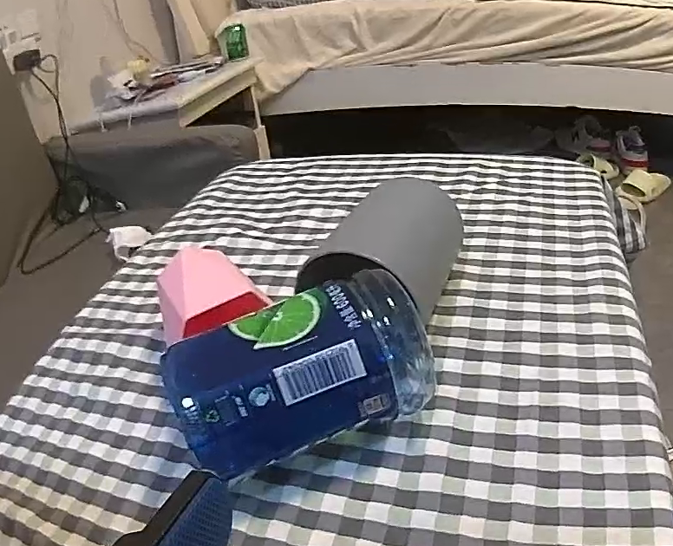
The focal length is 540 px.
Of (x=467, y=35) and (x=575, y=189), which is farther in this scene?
(x=467, y=35)

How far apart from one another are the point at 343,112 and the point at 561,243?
177.4cm

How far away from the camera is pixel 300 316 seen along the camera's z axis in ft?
0.728

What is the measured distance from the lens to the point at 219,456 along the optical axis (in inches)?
8.18

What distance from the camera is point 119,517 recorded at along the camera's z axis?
0.743 ft

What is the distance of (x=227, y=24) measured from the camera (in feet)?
5.467

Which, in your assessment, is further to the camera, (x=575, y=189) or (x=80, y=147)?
(x=80, y=147)

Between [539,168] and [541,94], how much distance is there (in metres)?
1.150

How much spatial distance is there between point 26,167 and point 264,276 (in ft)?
3.172

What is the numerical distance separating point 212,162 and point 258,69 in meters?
0.775

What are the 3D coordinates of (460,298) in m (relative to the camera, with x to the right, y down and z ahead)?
(0.076, 0.016, 0.322)

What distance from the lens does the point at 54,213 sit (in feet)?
3.658

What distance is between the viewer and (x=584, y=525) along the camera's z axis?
7.06 inches

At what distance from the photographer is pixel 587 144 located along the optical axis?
166.0cm

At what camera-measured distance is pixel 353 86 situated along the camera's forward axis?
1627 mm

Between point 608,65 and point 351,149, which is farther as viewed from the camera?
point 351,149

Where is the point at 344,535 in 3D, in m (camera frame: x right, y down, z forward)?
(0.000, 0.107, 0.202)

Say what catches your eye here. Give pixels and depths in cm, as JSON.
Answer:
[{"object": "grey cup", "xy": [401, 245], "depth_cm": 27.7}, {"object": "pink cup", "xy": [205, 293], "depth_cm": 26.3}, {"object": "blue cup", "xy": [301, 371], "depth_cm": 20.7}]
